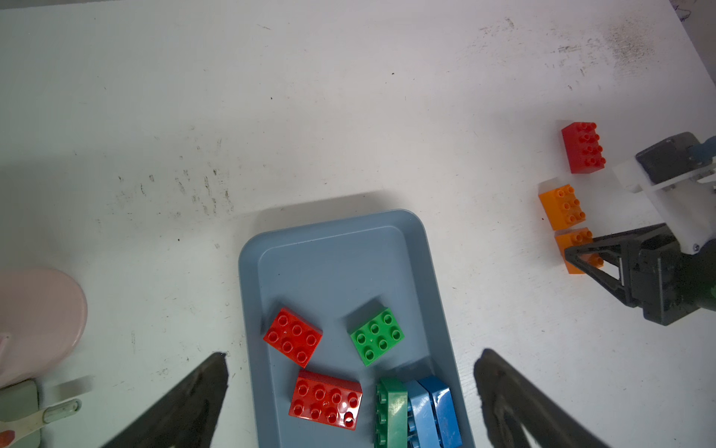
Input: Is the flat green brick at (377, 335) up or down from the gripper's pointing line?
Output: down
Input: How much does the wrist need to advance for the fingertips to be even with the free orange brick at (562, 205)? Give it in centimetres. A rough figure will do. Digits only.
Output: 23
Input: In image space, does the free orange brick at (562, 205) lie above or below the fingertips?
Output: Above
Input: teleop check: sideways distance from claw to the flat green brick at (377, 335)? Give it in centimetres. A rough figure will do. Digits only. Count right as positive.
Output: 2
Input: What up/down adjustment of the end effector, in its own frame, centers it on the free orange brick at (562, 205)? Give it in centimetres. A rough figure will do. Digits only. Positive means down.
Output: 4
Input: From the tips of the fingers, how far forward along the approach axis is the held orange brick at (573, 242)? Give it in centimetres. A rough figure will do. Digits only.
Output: 21
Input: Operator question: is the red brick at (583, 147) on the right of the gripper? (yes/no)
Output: Yes
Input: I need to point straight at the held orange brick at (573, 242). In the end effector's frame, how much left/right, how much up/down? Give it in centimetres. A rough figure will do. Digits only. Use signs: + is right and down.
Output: (28, 8)
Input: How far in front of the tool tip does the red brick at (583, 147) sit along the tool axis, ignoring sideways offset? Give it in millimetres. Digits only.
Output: 284
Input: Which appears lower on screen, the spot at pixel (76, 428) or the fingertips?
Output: The spot at pixel (76, 428)
